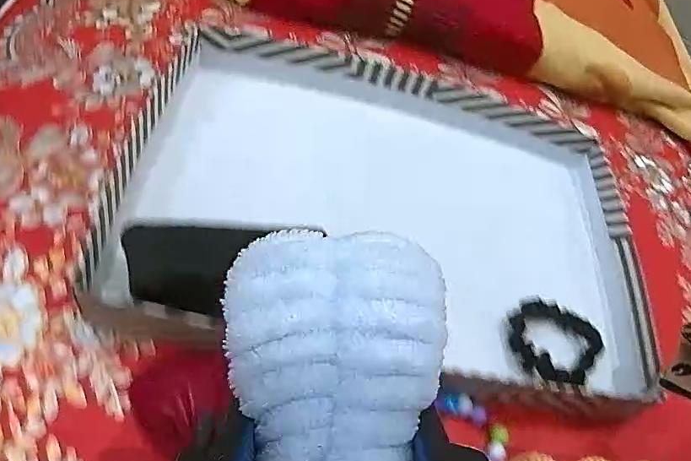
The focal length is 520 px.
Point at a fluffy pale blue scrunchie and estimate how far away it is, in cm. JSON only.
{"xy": [334, 327], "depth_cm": 10.2}
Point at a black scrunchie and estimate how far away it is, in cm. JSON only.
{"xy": [536, 361], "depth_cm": 28.0}
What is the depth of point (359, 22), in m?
0.419
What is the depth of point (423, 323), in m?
0.104
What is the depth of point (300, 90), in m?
0.369
